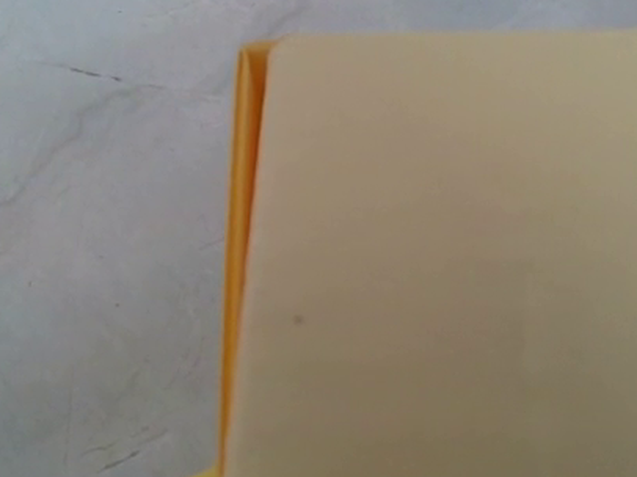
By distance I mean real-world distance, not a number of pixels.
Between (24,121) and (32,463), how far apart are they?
99 millimetres

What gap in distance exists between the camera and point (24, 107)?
0.593ft

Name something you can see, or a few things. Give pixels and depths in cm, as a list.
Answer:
- paper box [504,294]: 4.8 cm

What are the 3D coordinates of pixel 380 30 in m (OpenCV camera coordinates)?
(0.018, -0.060, 0.183)

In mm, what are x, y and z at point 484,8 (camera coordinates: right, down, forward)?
(48, -67, 183)

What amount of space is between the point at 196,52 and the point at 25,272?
8.1 centimetres

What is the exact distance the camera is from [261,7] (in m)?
0.190

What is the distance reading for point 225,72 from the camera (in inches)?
7.09

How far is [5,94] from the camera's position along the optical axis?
18.4cm

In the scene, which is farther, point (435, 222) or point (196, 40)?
point (196, 40)

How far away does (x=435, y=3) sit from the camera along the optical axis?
0.608 feet

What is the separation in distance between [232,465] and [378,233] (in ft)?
0.070

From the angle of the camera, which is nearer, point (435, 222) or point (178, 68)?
point (435, 222)

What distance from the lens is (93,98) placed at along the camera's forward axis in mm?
180

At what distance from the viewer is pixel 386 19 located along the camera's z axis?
7.25 inches

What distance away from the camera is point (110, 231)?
0.523 ft

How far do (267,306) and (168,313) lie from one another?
10.5cm

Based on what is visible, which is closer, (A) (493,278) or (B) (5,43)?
(A) (493,278)
